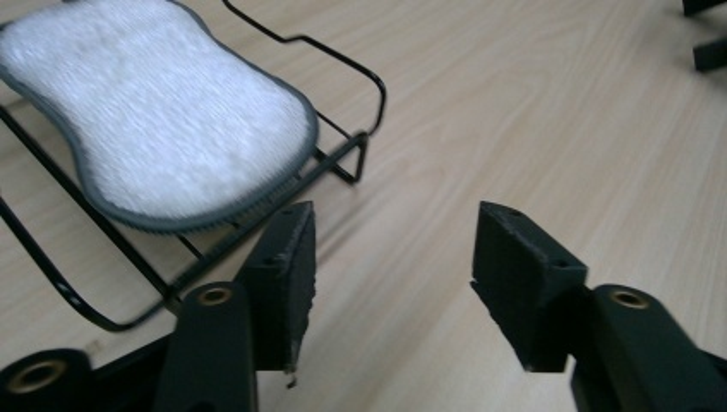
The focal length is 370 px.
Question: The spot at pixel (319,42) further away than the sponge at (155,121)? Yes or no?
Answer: Yes.

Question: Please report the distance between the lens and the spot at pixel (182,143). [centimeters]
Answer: I'd say 14.8 centimeters.

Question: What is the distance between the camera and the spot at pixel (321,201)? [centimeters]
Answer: Depth: 20.3 centimeters.

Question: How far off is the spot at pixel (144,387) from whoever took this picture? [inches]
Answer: About 2.4 inches from the camera.

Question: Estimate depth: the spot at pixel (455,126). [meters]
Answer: Close to 0.246 meters.

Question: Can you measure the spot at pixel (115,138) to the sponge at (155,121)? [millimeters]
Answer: Roughly 16 millimeters.

